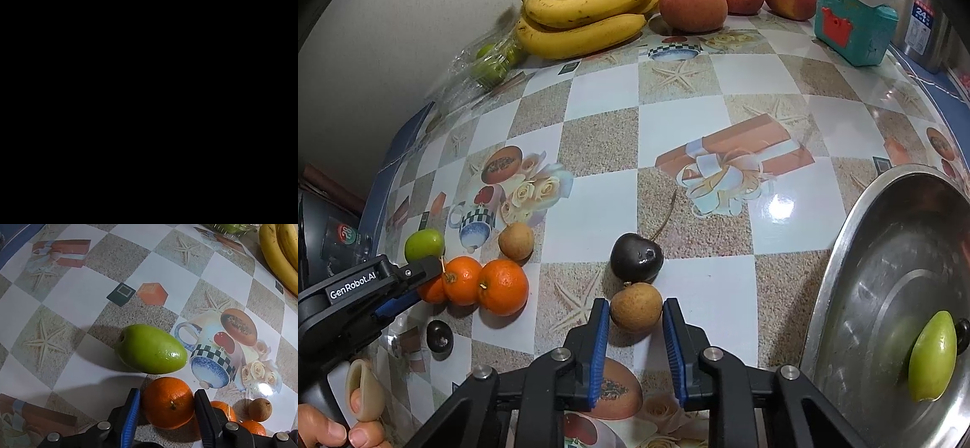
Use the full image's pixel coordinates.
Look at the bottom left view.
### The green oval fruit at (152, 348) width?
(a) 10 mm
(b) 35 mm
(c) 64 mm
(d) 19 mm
(b)

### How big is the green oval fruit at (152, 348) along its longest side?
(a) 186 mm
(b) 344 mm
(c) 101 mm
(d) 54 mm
(d)

